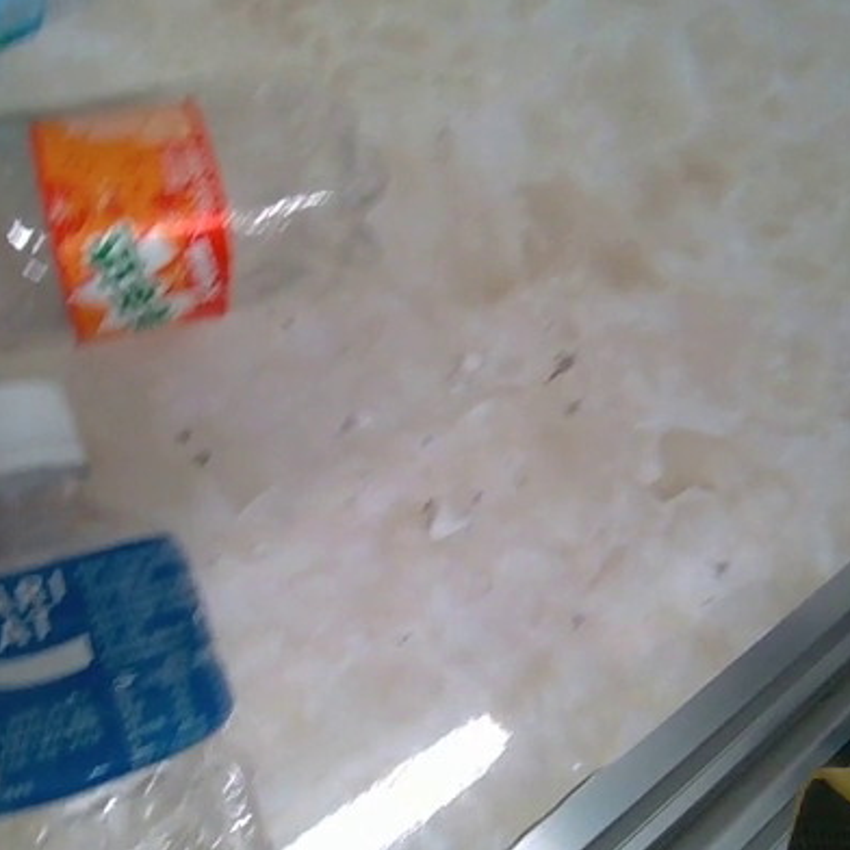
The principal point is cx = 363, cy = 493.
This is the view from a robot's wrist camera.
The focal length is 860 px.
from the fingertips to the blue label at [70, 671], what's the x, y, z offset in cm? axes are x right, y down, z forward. [-5.8, 0.1, 7.3]
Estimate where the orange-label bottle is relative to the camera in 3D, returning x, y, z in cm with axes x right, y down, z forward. [-5.4, -7.3, 19.7]
